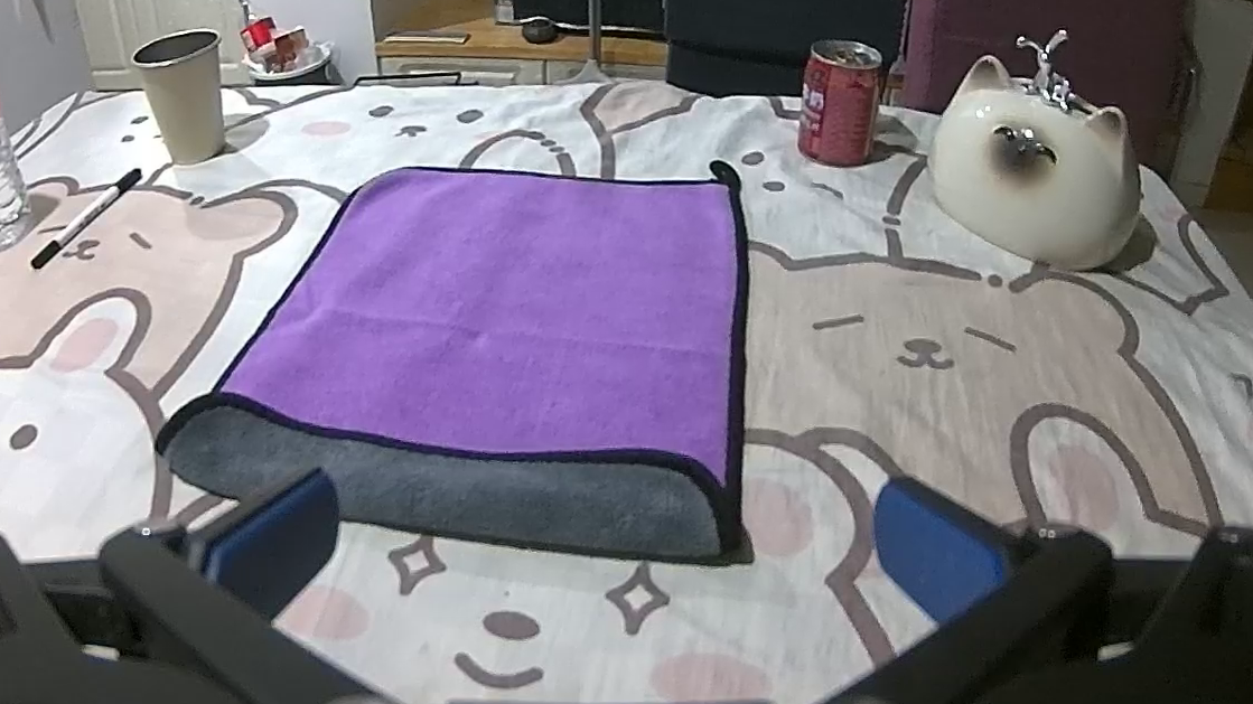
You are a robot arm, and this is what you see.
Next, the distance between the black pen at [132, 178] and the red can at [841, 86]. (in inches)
The Euclidean distance from the black pen at [132, 178] to the red can at [841, 86] measures 23.9 inches.

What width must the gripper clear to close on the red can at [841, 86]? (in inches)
The width across the red can at [841, 86] works out to 2.4 inches.

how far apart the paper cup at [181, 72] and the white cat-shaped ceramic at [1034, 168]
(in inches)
The paper cup at [181, 72] and the white cat-shaped ceramic at [1034, 168] sit about 26.3 inches from each other.

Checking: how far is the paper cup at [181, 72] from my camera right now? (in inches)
From the viewpoint of this photo, the paper cup at [181, 72] is 24.3 inches away.

